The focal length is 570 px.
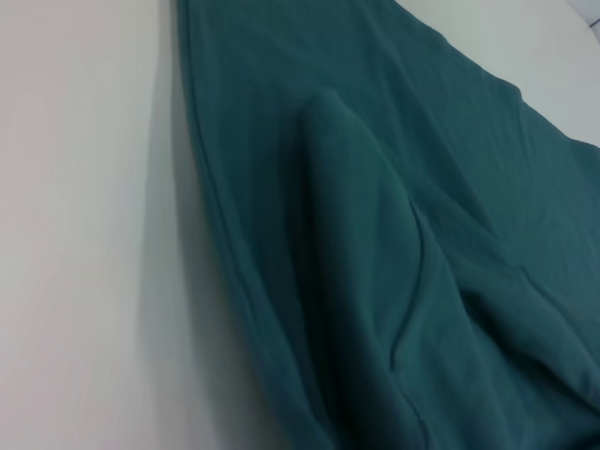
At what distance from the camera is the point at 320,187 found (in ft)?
0.89

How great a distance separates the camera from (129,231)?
20.7 centimetres

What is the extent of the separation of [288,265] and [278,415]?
0.07 m

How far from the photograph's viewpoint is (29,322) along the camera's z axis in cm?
17.0

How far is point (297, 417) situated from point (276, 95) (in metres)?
0.17

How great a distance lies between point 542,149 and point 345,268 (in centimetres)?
37.9

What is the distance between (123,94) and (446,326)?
0.637ft

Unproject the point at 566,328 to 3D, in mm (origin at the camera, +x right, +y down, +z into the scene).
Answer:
(169, 62, 358)

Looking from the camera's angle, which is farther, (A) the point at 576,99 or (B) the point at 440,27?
(A) the point at 576,99

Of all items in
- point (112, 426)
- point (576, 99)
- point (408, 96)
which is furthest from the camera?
point (576, 99)

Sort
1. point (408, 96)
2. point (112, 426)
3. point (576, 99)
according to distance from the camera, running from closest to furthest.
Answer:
1. point (112, 426)
2. point (408, 96)
3. point (576, 99)

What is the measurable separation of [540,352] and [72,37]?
0.30m

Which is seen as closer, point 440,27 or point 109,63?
point 109,63

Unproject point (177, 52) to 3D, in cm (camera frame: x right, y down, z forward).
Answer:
(-5.5, -8.3, 27.1)

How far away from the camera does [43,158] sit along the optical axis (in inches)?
7.81

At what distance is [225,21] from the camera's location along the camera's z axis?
307 mm

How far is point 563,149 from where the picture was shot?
23.50 inches

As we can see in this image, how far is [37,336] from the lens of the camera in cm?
16.9

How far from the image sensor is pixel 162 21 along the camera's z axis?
275 millimetres

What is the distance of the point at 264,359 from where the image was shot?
0.22m

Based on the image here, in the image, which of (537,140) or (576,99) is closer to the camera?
(537,140)

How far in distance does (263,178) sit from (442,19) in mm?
366

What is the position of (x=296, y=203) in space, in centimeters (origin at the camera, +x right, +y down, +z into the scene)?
(0.1, -1.2, 27.3)
